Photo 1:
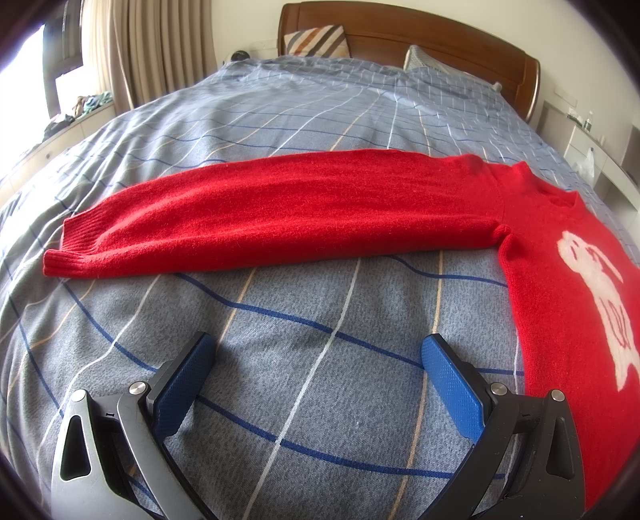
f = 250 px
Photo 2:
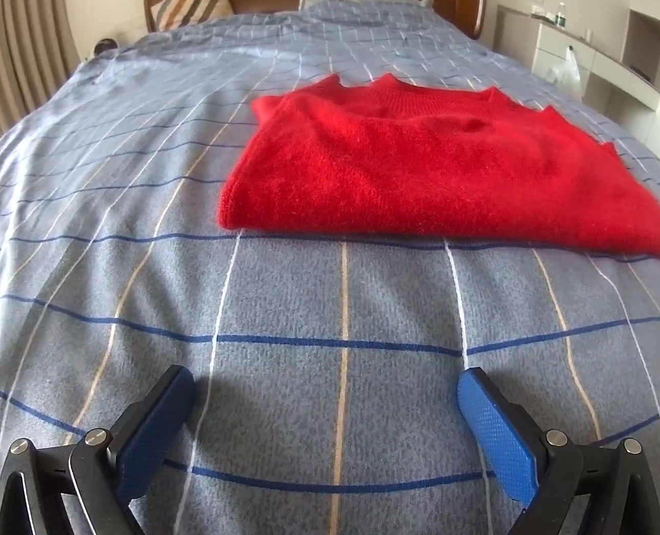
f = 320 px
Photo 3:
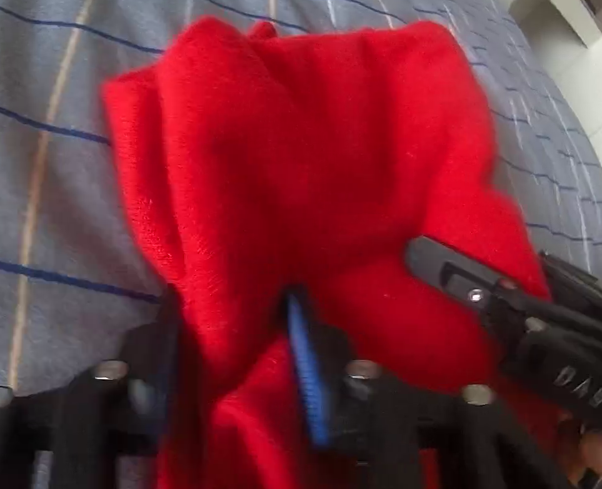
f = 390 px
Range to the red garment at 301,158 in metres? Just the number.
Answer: 0.124
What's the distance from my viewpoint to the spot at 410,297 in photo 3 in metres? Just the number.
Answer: 0.136
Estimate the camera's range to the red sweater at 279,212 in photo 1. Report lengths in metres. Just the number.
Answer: 0.133
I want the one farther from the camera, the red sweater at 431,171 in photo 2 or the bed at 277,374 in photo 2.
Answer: red sweater
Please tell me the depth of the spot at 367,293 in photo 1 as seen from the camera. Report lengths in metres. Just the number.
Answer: 0.108
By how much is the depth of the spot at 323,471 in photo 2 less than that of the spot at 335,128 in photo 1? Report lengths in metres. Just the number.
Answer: 0.173
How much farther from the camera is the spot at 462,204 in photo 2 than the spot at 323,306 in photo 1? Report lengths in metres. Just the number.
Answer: 0.032
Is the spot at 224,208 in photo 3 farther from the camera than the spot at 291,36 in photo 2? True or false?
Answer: False
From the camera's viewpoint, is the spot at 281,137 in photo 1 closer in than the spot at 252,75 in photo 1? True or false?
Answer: True
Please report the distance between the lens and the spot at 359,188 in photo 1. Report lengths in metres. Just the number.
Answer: 0.154
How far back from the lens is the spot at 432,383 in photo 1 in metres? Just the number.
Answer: 0.082
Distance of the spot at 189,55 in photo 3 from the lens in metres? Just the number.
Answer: 0.112
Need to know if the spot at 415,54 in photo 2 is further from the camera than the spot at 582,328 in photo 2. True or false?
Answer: True
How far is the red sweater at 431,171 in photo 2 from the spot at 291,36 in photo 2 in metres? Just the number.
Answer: 0.923
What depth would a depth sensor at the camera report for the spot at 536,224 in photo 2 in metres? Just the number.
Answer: 0.133
